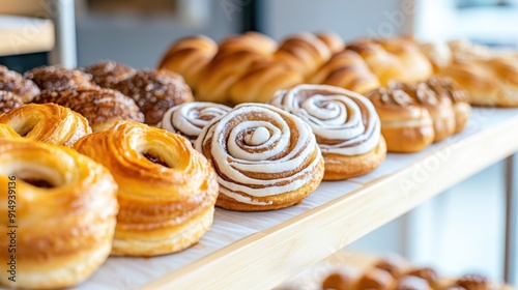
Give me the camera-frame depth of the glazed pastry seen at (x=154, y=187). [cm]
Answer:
72.8
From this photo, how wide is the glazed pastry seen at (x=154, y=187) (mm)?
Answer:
101
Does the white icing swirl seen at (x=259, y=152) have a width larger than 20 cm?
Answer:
no
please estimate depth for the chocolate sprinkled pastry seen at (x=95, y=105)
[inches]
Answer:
35.3
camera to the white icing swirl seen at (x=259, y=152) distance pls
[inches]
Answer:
32.7
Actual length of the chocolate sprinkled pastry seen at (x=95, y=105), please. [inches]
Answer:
3.6
